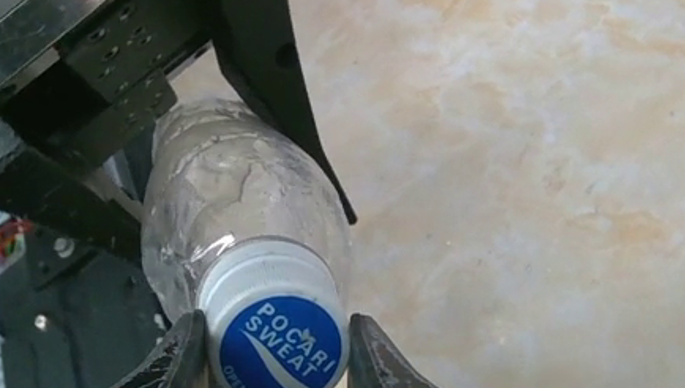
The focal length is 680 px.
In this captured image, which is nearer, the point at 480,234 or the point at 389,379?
the point at 389,379

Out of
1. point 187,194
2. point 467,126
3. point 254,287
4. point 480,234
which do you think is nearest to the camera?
point 254,287

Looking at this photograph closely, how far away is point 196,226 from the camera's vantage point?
0.539 feet

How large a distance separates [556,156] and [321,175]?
0.553 ft

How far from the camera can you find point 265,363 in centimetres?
13.0

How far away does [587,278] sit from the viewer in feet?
0.94

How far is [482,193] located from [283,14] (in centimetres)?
17.1

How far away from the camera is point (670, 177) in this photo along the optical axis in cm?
29.7

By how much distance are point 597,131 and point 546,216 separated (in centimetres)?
4.9

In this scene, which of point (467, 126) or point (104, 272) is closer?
point (467, 126)

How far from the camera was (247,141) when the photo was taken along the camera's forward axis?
0.19 metres

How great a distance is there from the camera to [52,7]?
11.8cm

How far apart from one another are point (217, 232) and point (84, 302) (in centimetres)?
29.3

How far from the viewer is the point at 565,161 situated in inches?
12.77

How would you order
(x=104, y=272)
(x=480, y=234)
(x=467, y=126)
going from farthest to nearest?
(x=104, y=272) > (x=467, y=126) > (x=480, y=234)

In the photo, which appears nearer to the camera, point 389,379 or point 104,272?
point 389,379

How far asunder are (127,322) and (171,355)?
11.64 inches

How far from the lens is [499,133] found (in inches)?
13.82

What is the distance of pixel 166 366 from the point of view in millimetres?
109

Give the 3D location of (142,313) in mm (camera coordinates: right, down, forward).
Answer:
(-117, 70, 389)

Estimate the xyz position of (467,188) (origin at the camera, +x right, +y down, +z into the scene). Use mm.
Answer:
(61, -2, 340)

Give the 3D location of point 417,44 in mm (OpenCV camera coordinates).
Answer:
(44, -89, 418)

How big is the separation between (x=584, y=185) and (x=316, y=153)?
0.14m
